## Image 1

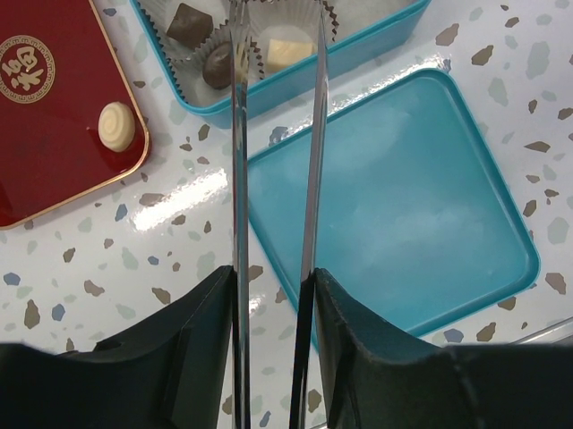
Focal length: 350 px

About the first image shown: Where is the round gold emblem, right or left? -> left
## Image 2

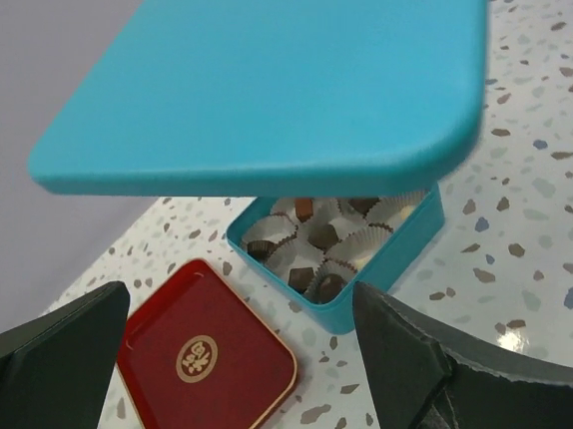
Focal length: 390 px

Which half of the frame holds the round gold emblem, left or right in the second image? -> left
